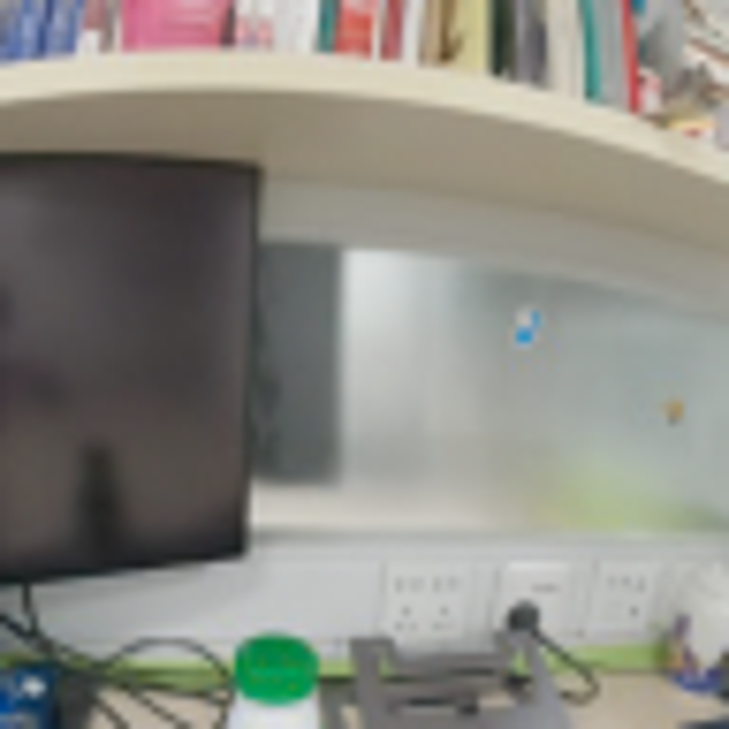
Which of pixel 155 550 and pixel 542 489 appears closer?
pixel 155 550

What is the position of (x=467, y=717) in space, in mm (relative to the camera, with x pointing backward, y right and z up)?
(-492, 94, -285)

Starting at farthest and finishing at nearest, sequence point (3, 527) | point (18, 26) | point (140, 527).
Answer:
1. point (140, 527)
2. point (3, 527)
3. point (18, 26)

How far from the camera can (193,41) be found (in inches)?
12.67

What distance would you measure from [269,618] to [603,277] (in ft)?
1.57

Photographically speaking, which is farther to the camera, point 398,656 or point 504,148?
point 398,656

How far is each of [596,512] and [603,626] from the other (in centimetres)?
12.6

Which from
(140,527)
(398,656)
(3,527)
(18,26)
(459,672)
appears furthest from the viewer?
(459,672)

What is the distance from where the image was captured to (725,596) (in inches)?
22.81

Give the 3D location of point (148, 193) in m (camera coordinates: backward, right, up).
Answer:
(-0.457, -0.149, 0.131)

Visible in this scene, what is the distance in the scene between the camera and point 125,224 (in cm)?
45.1

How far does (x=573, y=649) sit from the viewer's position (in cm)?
66.0

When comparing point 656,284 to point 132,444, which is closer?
point 132,444

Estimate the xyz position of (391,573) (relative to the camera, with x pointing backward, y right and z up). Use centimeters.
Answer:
(-61.1, 2.8, -19.6)

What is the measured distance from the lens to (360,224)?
1.934 ft

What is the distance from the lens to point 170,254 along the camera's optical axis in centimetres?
47.1

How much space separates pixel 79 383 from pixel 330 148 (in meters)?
0.24

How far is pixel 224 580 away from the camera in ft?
1.90

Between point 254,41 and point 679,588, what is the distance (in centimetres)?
66.9

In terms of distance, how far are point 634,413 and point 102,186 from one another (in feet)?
1.83

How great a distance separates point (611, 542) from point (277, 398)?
0.39 m

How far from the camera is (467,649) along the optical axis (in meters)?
0.55

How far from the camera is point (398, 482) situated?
63.5cm
